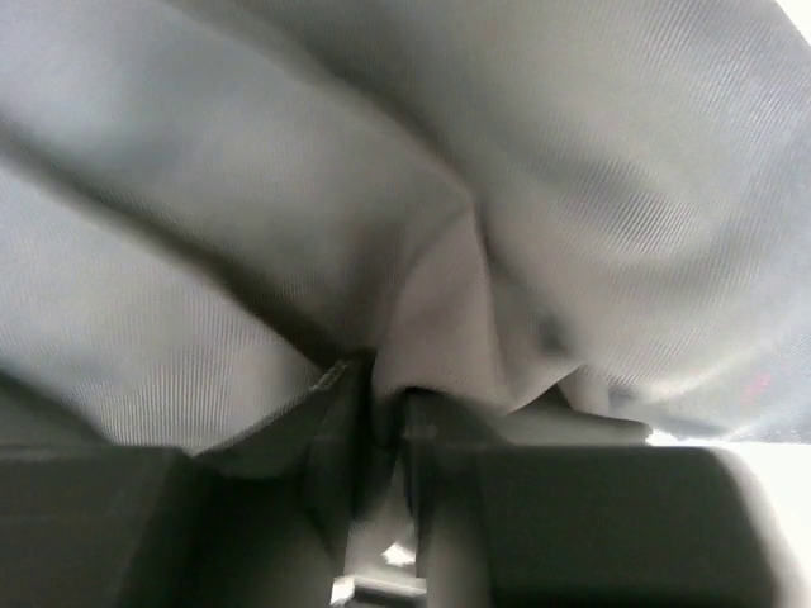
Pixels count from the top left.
How much more must the gripper move forward for its fingers to be level with the grey clothing at (380, 165) (meters)?
Answer:
0.018 m
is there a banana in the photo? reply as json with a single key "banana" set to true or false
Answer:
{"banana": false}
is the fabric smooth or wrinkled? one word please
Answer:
wrinkled
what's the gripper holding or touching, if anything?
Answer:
it's gripping a bunched-up bit of grey fabric.
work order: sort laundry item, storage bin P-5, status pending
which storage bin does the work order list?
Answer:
bin P-5
